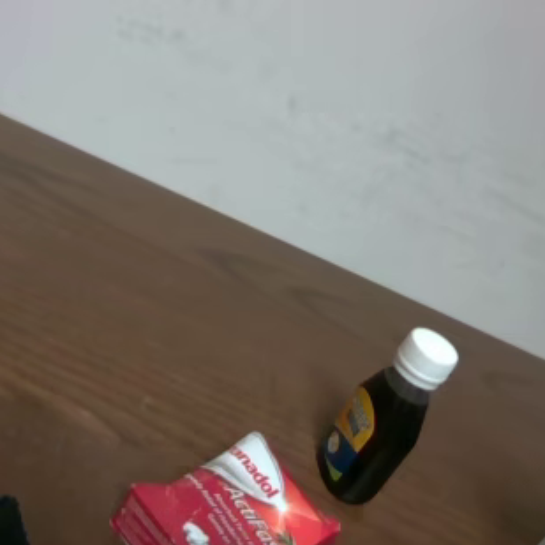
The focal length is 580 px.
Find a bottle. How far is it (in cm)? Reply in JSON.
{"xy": [367, 443], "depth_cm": 32.5}
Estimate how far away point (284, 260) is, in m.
0.580
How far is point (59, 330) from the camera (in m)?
0.365
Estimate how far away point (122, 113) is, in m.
0.568
